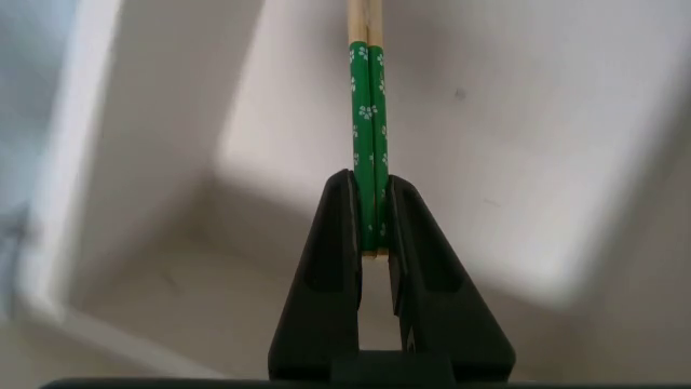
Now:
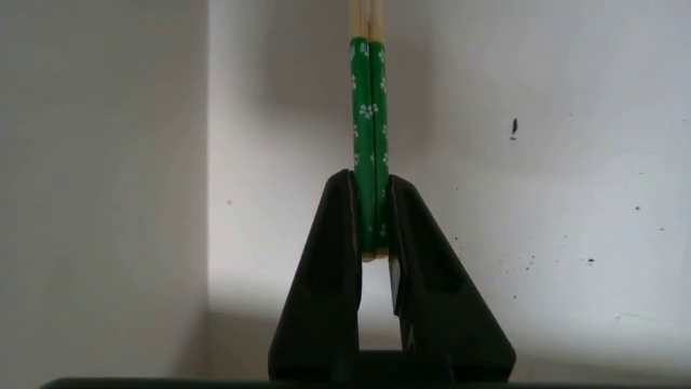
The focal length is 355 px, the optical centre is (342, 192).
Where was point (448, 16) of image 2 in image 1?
[432, 17]
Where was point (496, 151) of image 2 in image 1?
[444, 113]
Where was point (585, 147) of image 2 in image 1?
[503, 124]
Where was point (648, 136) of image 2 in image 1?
[543, 126]
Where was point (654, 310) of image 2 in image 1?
[528, 250]
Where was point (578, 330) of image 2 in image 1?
[475, 254]
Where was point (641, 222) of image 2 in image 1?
[530, 184]
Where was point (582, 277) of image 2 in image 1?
[485, 215]
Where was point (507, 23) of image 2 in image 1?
[469, 30]
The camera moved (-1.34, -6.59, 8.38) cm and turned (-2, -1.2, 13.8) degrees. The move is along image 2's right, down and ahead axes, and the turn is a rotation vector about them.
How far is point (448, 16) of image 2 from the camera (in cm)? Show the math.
Same point in image 1: (432, 17)
Lens distortion: small
Without the rotation = (432, 17) rotated by (2, 1.2, -13.8) degrees = (395, -17)
Shift in x = 395 - 448 = -53 px
Pixels from centre = 395 - 342 = 53 px
Depth = (focal length × move right - pixels from centre × move ahead) / shift = (355 × (-1.34) - 53 × 8.38) / (-53) = (-475.7 - 444.14) / (-53) = -919.84 / (-53) = 17.4 cm
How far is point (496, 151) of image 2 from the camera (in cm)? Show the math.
Same point in image 1: (444, 113)
Lens distortion: small
Without the rotation = (444, 113) rotated by (2, 1.2, -13.8) degrees = (429, 76)
Shift in y = 76 - 151 = -75 px
Pixels from centre = 76 - 192 = -116 px
Depth = (focal length × move down - pixels from centre × move ahead) / shift = (355 × (-6.59) - (-116) × 8.38) / (-75) = (-2339.45 - (-972.08)) / (-75) = -1367.37 / (-75) = 18.2 cm
